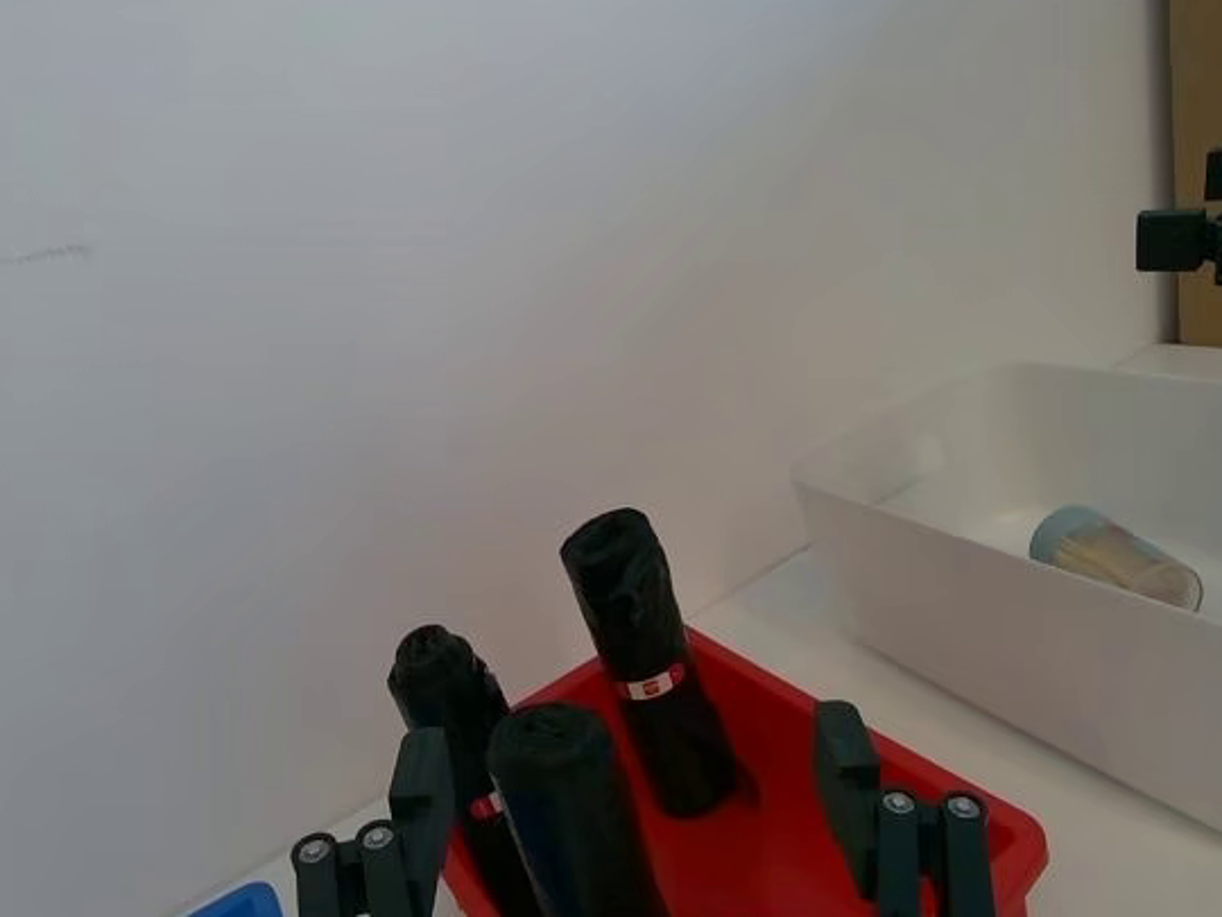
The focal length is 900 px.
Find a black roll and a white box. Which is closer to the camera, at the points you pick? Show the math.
Black roll: at (614, 555), depth ≈ 39.5 cm
White box: at (1191, 707), depth ≈ 34.0 cm
Depths: 34.0 < 39.5
Answer: white box
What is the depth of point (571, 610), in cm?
58.7
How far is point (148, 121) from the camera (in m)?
0.42
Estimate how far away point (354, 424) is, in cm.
49.6
